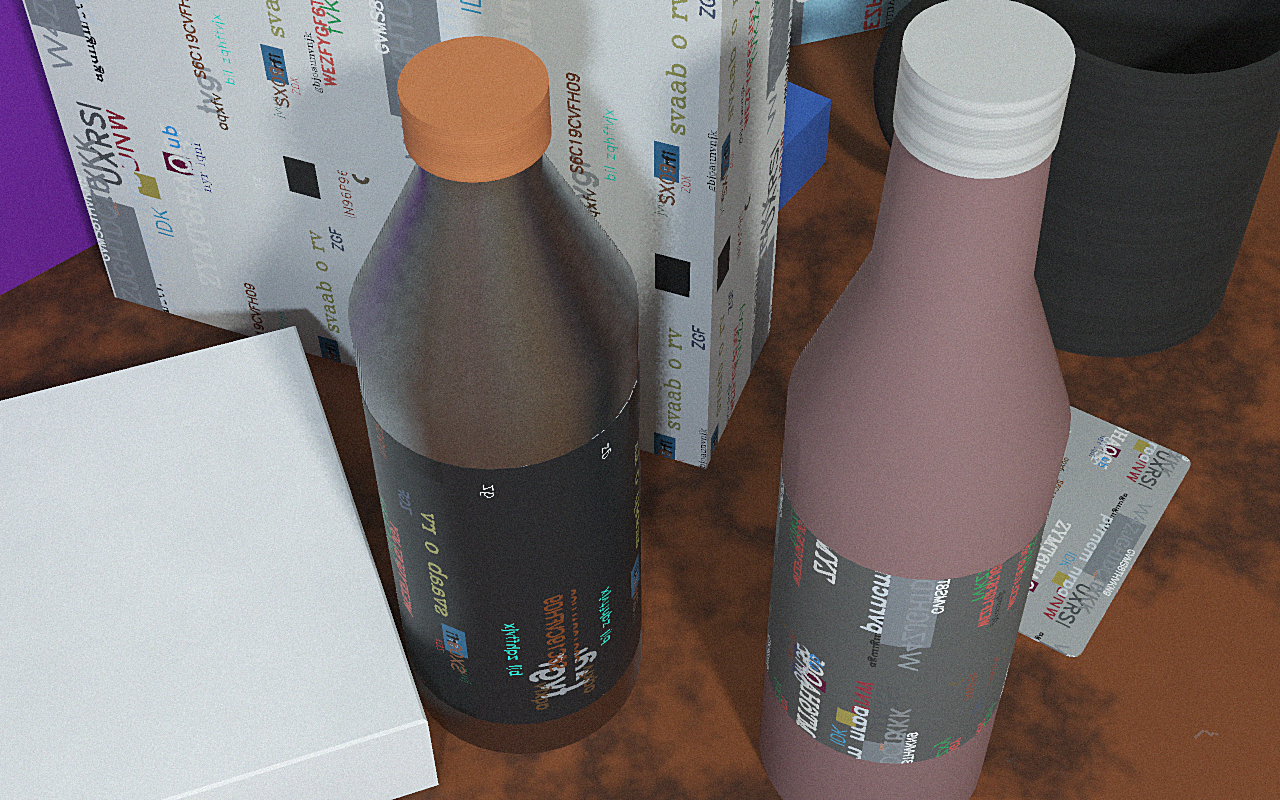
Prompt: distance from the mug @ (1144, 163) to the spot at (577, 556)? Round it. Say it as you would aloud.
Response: twenty-one centimetres

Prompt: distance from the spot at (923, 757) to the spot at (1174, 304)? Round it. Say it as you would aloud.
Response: twenty centimetres

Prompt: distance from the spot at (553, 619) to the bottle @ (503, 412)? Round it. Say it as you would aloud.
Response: eight centimetres

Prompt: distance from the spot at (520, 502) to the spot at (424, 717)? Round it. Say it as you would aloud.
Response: eight centimetres

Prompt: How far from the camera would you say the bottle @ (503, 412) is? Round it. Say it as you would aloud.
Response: thirty-nine centimetres

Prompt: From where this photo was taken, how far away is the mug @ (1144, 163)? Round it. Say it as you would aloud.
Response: fifty-two centimetres

